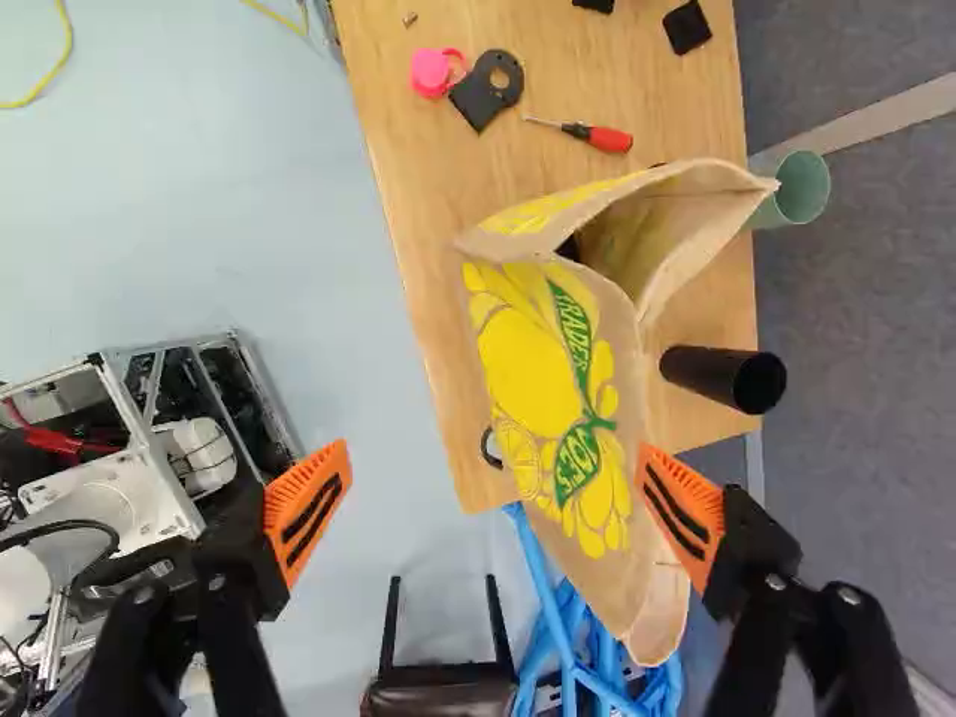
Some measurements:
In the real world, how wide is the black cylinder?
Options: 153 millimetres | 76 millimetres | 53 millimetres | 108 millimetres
76 millimetres
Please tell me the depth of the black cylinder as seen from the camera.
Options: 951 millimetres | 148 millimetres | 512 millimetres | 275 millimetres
512 millimetres
